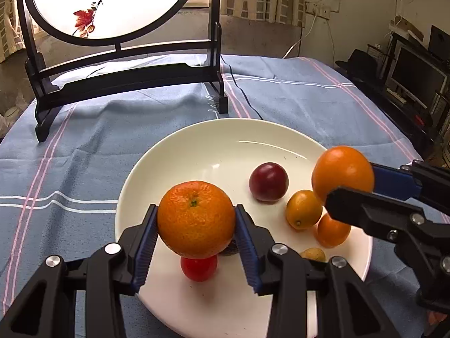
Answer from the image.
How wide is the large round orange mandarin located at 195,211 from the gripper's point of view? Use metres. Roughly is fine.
0.04 m
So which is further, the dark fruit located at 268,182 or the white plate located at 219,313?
the dark fruit
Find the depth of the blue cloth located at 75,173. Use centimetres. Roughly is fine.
23 cm
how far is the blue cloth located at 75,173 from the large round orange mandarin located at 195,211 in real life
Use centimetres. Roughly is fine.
21 cm
